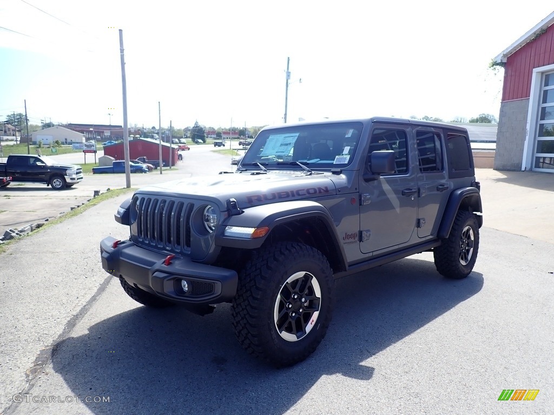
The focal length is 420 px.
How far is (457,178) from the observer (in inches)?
205

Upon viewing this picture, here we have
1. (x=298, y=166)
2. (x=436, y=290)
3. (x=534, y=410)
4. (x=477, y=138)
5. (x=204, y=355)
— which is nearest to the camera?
(x=534, y=410)

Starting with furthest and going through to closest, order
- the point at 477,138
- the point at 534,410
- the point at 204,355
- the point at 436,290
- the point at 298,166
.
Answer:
the point at 477,138
the point at 436,290
the point at 298,166
the point at 204,355
the point at 534,410

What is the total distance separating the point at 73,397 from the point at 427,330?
9.59ft

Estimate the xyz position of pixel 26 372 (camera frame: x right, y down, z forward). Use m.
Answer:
(-1.85, 1.22, 3.07)

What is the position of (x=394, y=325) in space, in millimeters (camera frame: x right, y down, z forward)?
(1119, 1119, 3955)

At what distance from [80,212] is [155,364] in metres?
9.27

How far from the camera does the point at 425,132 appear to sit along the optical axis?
4781 millimetres

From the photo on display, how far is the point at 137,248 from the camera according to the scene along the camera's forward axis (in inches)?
136

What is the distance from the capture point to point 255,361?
3252 mm

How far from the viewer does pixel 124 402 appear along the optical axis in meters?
2.70

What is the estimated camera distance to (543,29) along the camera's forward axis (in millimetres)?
15727

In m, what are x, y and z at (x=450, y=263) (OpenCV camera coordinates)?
(2.13, 0.69, 5.11)

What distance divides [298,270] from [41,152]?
72607 millimetres

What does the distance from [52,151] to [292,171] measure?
7378 centimetres

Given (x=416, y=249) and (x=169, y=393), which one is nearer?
(x=169, y=393)

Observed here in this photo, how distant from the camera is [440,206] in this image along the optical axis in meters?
4.91

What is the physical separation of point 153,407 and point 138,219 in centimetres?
158

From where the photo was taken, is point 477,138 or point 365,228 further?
point 477,138

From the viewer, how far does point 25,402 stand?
2703 mm

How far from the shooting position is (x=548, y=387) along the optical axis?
290 cm

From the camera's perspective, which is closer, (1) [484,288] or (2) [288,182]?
(2) [288,182]

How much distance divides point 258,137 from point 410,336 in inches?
110
